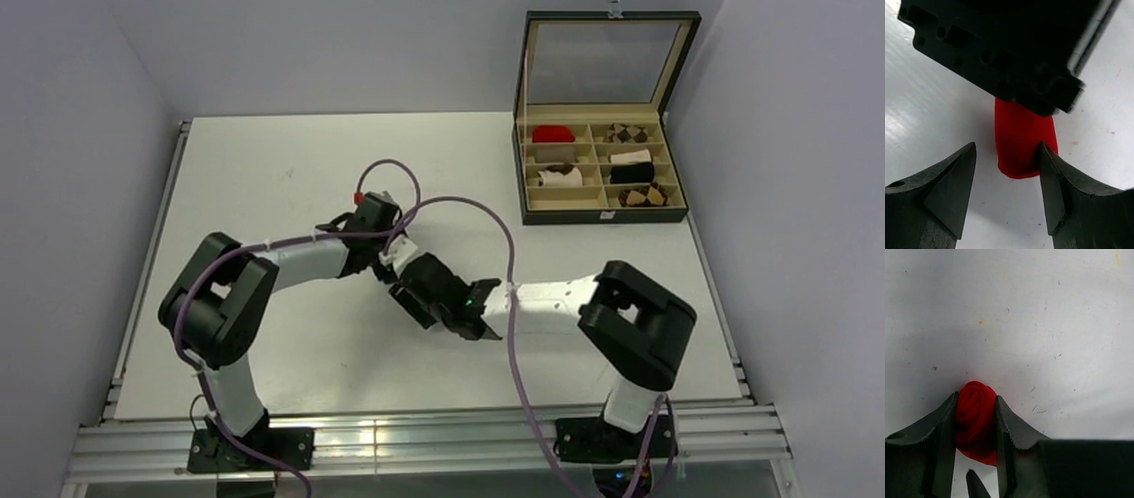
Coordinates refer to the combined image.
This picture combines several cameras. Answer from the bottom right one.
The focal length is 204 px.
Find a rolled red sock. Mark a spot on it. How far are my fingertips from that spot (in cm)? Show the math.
Where the fingertips would meet: at (977, 399), depth: about 14.9 cm
Rolled red sock: at (976, 416), depth: about 13.2 cm
Forward = object depth - fingertip depth = 13.2 - 14.9 = -1.7 cm
Right of the fingertips: about 0.0 cm
Down from the fingertips: about 1.0 cm
Straight-line distance = sqrt(forward^2 + right^2 + down^2) = sqrt((-1.7)^2 + 0.0^2 + 1.0^2) = 2.0 cm
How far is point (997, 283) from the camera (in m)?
0.129
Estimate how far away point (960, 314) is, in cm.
12.5
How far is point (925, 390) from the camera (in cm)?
13.7
